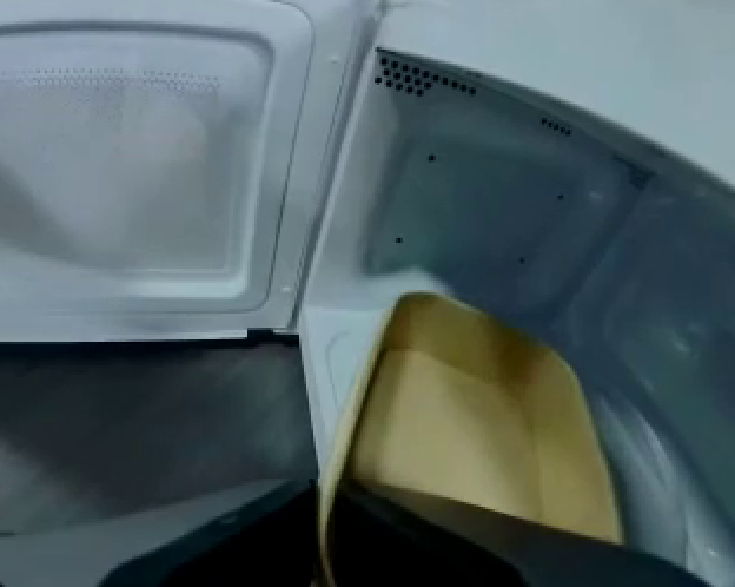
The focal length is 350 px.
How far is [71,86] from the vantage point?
12.8cm

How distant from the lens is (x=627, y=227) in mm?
299

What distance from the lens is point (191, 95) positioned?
0.16 m

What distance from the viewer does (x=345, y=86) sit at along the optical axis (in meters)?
0.18

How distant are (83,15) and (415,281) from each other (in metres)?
0.27

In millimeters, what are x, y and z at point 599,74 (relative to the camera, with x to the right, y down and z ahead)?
(41, -38, 52)

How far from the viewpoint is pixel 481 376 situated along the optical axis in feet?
0.66

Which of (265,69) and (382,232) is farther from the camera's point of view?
(382,232)

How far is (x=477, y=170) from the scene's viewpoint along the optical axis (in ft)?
0.79

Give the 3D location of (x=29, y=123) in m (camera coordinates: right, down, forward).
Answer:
(-0.172, -0.091, 0.128)

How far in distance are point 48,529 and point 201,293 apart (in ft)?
0.58

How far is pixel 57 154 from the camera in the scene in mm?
145

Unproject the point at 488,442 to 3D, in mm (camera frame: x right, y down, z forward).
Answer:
(62, 74, 169)

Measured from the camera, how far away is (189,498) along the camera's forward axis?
172 mm

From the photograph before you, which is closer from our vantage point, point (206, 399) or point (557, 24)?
point (557, 24)

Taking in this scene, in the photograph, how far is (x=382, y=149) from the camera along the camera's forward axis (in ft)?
0.65

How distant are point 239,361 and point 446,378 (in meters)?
0.15

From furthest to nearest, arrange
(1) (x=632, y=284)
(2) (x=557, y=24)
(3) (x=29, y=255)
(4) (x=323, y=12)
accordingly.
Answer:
(1) (x=632, y=284), (3) (x=29, y=255), (4) (x=323, y=12), (2) (x=557, y=24)

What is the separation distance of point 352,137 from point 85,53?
0.14m

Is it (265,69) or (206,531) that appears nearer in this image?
(206,531)

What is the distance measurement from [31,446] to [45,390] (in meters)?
0.04

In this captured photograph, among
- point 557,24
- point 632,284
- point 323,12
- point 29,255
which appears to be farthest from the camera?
point 632,284

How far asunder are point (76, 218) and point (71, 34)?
104 mm
